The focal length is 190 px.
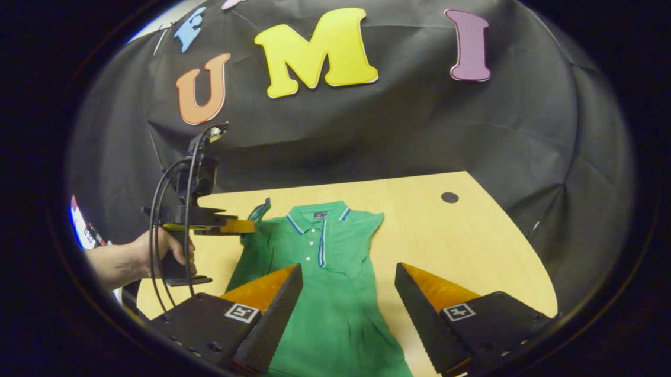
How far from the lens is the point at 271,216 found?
0.536m

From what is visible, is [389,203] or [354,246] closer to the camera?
[354,246]

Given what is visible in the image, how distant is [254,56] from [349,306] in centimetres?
79.7

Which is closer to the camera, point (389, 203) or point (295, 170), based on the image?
point (389, 203)

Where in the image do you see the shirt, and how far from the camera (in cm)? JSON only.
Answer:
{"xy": [328, 298], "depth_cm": 29.7}

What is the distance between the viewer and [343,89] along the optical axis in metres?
0.470

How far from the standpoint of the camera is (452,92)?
15.94 inches

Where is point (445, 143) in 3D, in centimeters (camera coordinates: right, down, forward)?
(35.7, -16.7, 52.7)

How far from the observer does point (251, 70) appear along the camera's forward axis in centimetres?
45.7

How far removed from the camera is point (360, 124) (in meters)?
0.538

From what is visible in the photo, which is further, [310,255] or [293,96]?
[293,96]

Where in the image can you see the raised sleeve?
(259, 212)

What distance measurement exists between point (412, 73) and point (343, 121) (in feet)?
0.868

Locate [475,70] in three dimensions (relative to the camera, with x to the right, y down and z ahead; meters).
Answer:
(0.395, -0.390, 0.321)

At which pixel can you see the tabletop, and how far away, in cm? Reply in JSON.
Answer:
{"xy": [459, 245], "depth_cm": 34.4}

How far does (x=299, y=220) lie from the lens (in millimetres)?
496

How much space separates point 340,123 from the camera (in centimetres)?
54.3

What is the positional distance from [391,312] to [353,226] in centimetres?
24.8

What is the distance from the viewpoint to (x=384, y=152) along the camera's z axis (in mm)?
590

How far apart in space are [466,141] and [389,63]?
1.229ft
